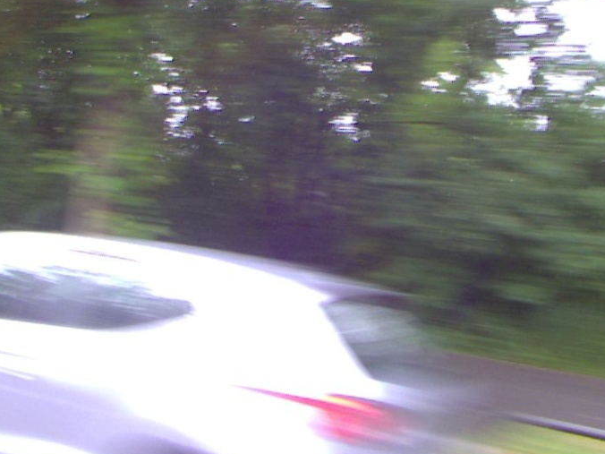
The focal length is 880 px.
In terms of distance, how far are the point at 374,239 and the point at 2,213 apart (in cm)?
844

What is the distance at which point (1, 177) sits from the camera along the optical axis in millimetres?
18459

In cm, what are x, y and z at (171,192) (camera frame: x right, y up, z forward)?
(-237, 58, 1585)

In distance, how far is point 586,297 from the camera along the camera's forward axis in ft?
39.9

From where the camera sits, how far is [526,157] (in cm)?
1288

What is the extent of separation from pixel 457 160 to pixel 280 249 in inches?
170

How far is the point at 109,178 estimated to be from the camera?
8.63 m

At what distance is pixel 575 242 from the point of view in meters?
12.2

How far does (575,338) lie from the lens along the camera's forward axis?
37.6 ft

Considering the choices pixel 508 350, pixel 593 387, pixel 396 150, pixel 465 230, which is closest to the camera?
pixel 593 387

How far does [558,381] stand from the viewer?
10015 millimetres

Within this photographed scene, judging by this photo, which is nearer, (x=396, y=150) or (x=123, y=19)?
(x=123, y=19)

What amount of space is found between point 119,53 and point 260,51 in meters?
5.29

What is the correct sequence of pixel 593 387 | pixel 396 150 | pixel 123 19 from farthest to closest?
pixel 396 150 > pixel 593 387 > pixel 123 19

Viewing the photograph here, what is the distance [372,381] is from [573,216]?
10681 millimetres

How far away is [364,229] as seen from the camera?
15333mm

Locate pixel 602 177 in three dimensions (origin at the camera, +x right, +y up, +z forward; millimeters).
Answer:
(4542, 716, 13566)

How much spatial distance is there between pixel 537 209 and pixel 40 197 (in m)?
10.7

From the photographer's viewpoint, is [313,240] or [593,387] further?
[313,240]

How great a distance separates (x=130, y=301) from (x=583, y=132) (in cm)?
1055

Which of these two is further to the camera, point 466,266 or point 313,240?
point 313,240

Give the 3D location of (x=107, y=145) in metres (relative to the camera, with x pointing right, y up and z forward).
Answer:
(-1.89, 0.76, 8.52)

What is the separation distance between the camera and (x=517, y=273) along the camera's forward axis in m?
12.1
